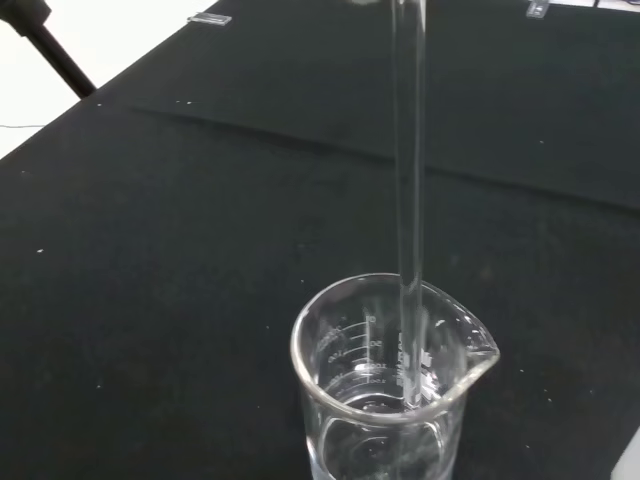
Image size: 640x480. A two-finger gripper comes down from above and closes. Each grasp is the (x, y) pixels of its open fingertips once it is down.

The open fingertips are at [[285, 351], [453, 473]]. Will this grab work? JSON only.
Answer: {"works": true}

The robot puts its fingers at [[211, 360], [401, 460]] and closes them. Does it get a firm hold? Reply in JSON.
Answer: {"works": false, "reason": "finger_hits_object"}

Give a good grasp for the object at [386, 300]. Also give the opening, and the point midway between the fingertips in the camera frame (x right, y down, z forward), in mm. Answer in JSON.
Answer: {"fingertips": [[280, 375], [509, 392]], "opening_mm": 90, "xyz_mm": [27, 57, 243]}

